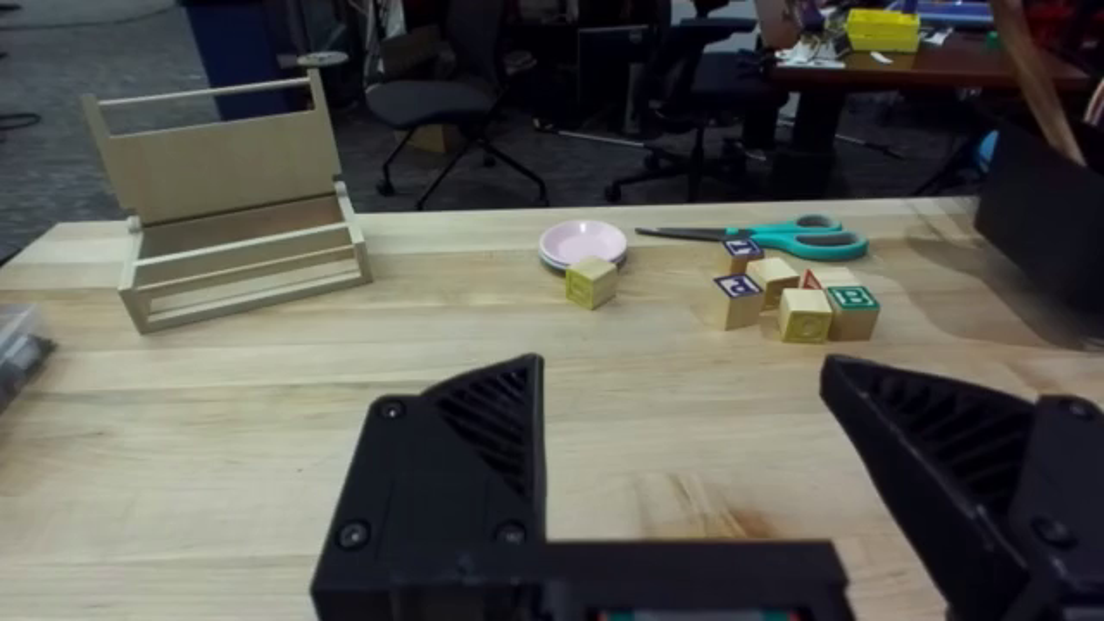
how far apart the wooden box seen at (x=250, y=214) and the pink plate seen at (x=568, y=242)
30.0 cm
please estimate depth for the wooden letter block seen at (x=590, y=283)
50.1 cm
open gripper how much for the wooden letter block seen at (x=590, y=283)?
4.0 cm
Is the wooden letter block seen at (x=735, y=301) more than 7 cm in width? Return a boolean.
false
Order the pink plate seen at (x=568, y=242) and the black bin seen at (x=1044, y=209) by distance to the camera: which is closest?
the black bin
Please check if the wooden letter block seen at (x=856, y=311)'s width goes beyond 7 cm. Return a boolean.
false
